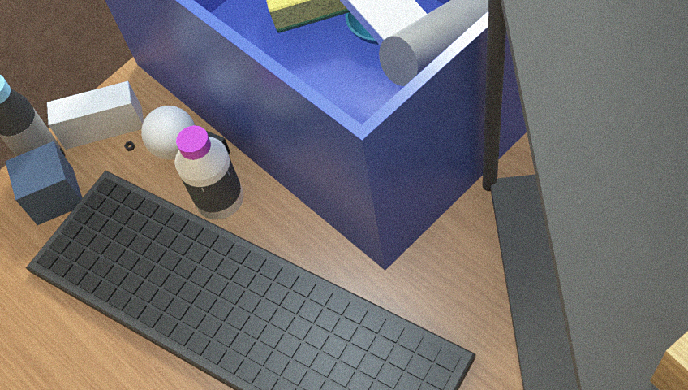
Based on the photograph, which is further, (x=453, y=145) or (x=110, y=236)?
(x=110, y=236)

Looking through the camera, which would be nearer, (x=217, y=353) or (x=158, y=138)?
(x=217, y=353)

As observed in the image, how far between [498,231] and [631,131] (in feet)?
0.957

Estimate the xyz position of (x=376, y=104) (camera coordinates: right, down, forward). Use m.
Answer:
(0.035, -0.098, 0.932)

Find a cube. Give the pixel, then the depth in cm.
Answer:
[44, 183], 86.8 cm

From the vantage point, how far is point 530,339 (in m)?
0.766

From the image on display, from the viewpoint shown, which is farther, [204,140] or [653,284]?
[204,140]

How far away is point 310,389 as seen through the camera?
76.1 centimetres

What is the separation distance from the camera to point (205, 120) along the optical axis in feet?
3.111

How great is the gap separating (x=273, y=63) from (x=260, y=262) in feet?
0.725

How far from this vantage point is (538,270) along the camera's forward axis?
799 mm

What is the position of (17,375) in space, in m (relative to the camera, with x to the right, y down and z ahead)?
(-0.310, 0.171, 0.820)

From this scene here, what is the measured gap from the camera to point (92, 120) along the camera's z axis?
92.5cm

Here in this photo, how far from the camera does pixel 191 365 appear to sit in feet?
2.639

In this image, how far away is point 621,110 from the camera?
21.83 inches

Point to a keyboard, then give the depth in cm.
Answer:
(234, 301), 81.4 cm

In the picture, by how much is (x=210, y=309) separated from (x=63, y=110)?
0.283 metres

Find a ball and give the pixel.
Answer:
(165,130)

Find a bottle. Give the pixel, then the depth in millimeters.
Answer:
[208, 174], 818 millimeters

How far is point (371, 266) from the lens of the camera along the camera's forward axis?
83.5 centimetres

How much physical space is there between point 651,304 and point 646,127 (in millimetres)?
121
